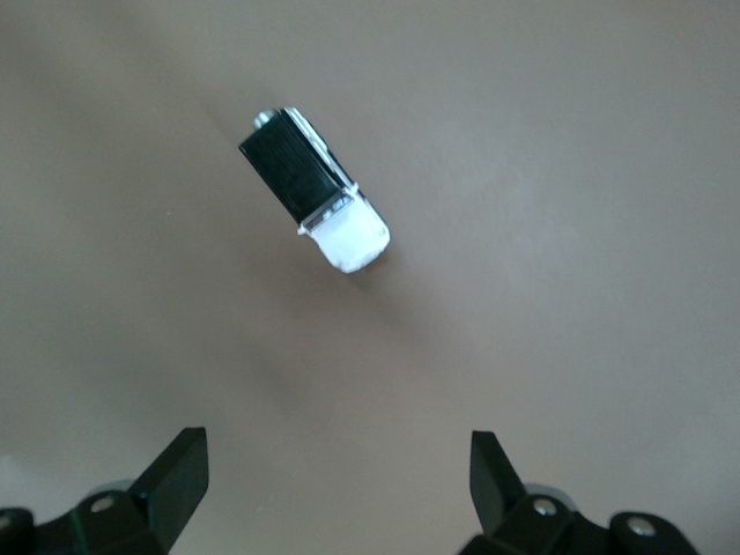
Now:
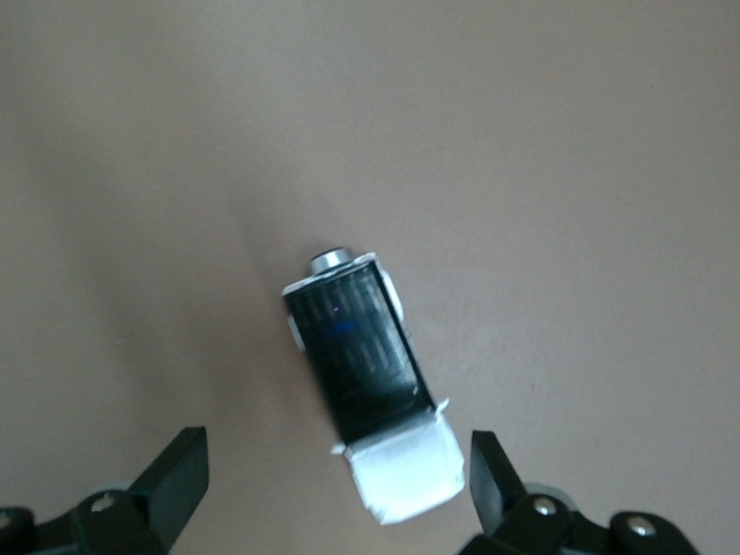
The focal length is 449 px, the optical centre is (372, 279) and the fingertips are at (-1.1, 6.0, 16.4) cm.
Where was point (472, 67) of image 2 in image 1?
out of view
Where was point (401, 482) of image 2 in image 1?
[347, 244]
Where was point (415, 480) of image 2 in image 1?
[355, 240]
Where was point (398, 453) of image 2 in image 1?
[338, 226]
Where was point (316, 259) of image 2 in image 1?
[257, 122]
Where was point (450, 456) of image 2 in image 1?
[372, 220]
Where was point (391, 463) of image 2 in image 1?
[336, 233]
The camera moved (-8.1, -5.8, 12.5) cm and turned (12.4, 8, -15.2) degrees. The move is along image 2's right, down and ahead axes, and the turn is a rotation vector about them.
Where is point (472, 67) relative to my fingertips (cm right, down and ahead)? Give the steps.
Same point in image 1: out of view, so can't triangulate
Depth ~ 24.6 cm
Right of the camera = (x - centre x) * depth / focal length = (472 - 372) * 24.6 / 449 = 5.5 cm
Down from the camera = (y - centre y) * depth / focal length = (67 - 279) * 24.6 / 449 = -11.6 cm
Offset = (right, down, depth) - fingertips = (5.5, -11.6, 24.6) - (-1.1, 6.0, 16.4) = (6.6, -17.6, 8.2) cm
Between the fingers? no
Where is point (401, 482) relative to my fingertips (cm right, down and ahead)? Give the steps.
Same point in image 1: (347, 244)
Lens distortion: small
With the camera's turn undone = (347, 244) rotated by (-12.4, -8, 15.2) degrees = (281, 327)
Shift in y = 327 - 482 = -155 px
Pixels from centre = 327 - 279 = 48 px
Depth = (focal length * move down - pixels from centre * move ahead) / shift = (449 * (-5.8) - 48 * 12.5) / (-155) = (-2604.2 - 600) / (-155) = -3204.2 / (-155) = 20.7 cm
Right of the camera = (x - centre x) * depth / focal length = (401 - 372) * 20.7 / 449 = 1.3 cm
Down from the camera = (y - centre y) * depth / focal length = (482 - 279) * 20.7 / 449 = 9.4 cm
Offset = (right, down, depth) - fingertips = (1.3, 9.4, 20.7) - (-1.1, 6.0, 16.4) = (2.4, 3.4, 4.3) cm
Between the fingers? no
